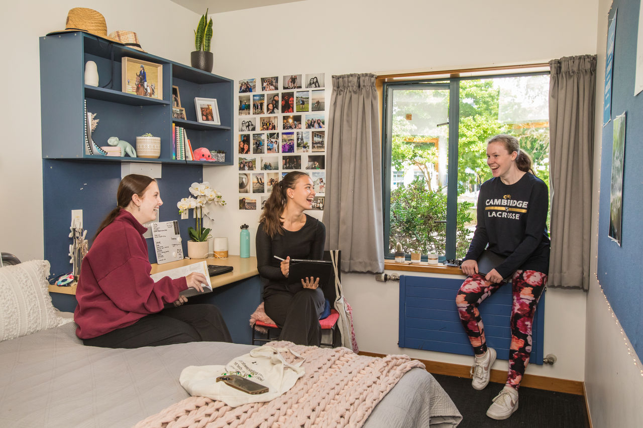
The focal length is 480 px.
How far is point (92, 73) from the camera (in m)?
2.707
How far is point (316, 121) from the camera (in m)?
3.582
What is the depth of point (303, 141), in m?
3.623
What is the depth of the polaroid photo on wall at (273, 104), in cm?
371.1
